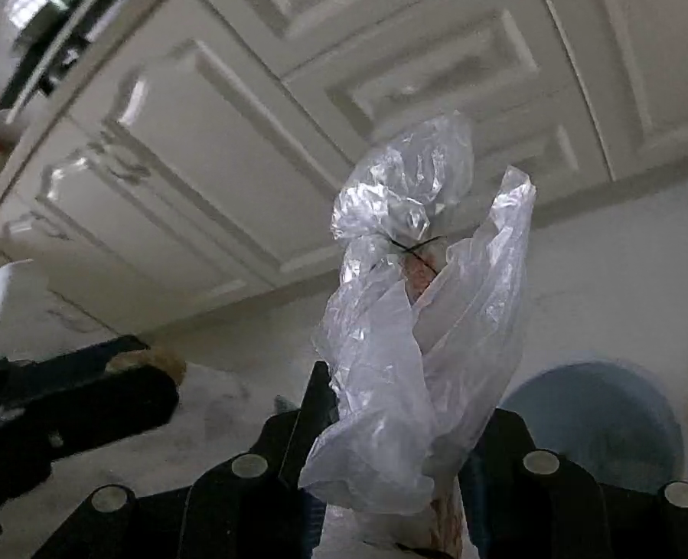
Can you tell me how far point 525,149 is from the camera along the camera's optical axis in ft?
2.19

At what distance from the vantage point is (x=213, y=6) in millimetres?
530

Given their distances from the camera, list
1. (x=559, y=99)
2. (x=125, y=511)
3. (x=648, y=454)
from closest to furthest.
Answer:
(x=125, y=511) < (x=648, y=454) < (x=559, y=99)

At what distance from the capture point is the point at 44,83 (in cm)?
81.5

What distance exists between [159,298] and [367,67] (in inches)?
34.97

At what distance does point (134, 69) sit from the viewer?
0.62 meters

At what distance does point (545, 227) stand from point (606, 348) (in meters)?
0.28

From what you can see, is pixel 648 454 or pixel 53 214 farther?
pixel 53 214

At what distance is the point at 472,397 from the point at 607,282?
0.73 meters

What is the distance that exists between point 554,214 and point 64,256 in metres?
1.18

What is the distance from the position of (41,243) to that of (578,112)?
1.25 metres

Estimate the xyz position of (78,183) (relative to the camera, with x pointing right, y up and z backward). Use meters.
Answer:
(-0.559, 0.189, -0.860)

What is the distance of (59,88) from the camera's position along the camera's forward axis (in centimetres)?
66.0

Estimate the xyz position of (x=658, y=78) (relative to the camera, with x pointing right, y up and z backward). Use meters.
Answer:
(0.436, 0.278, -0.508)

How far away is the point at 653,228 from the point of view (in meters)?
0.68

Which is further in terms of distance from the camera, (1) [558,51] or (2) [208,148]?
(2) [208,148]

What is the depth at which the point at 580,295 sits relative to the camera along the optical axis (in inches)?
28.23

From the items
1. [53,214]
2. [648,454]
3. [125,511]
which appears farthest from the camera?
[53,214]

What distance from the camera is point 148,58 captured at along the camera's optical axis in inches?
23.88

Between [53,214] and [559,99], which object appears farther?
[53,214]

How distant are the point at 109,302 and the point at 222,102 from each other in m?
0.88

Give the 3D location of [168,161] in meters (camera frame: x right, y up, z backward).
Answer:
(-0.317, 0.205, -0.787)

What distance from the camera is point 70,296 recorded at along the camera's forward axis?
130.2 cm
